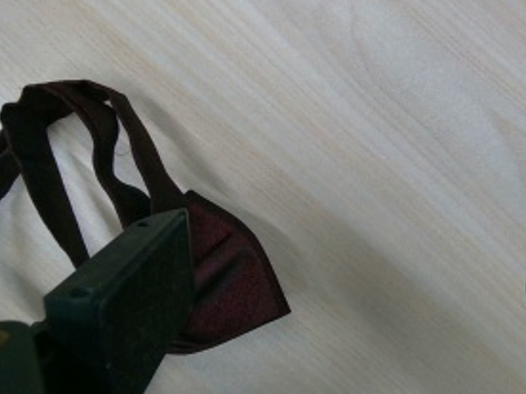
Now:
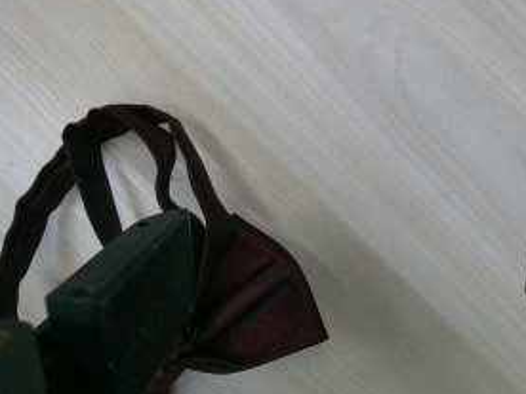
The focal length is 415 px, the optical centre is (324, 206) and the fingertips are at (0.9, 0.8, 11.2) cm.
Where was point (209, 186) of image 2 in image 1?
[157, 161]
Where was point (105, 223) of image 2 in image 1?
[53, 206]
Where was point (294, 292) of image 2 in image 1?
[252, 266]
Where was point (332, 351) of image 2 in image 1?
[298, 323]
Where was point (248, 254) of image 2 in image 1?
[204, 230]
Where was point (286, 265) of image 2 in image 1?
[244, 239]
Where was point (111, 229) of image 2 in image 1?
[61, 212]
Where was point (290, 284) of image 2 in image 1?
[248, 258]
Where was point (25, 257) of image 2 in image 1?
out of view
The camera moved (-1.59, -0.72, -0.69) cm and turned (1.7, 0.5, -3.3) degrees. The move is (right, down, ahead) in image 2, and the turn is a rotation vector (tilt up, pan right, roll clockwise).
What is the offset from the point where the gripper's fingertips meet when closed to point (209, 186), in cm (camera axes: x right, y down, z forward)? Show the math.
In image 1: (157, 161)
Lens distortion: small
Corrected for the turn = (157, 161) rotated by (-1.7, -0.5, 3.3) degrees = (156, 164)
Shift in x = 156 - 209 = -53 px
Pixels from centre = 156 - 324 = -168 px
Depth = (focal length × move right - pixels from centre × move ahead) / shift = (415 × (-1.59) - (-168) × (-0.69)) / (-53) = (-659.85 - 115.92) / (-53) = -775.77 / (-53) = 14.6 cm
Right of the camera = (x - centre x) × depth / focal length = (209 - 324) × 14.6 / 415 = -4.0 cm
Down from the camera = (y - centre y) × depth / focal length = (186 - 206) × 14.6 / 415 = -0.7 cm
From the fingertips = (right, down, depth) - fingertips = (-4.0, -0.7, 14.6) - (0.9, 0.8, 11.2) = (-4.9, -1.5, 3.4) cm
Would closing now pinch that exact spot? no
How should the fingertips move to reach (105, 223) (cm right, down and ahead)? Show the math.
In image 1: (53, 206)
Lens distortion: small
Corrected for the turn = (53, 206) rotated by (-1.7, -0.5, 3.3) degrees = (48, 203)
Shift in x = 48 - 105 = -57 px
Pixels from centre = 48 - 324 = -276 px
Depth = (focal length × move right - pixels from centre × move ahead) / shift = (415 × (-1.59) - (-276) × (-0.69)) / (-57) = (-659.85 - 190.44) / (-57) = -850.29 / (-57) = 14.9 cm
Right of the camera = (x - centre x) × depth / focal length = (105 - 324) × 14.9 / 415 = -7.9 cm
Down from the camera = (y - centre y) × depth / focal length = (223 - 206) × 14.9 / 415 = 0.6 cm
From the fingertips = (right, down, depth) - fingertips = (-7.9, 0.6, 14.9) - (0.9, 0.8, 11.2) = (-8.8, -0.2, 3.7) cm
Would closing now pinch that exact spot? no
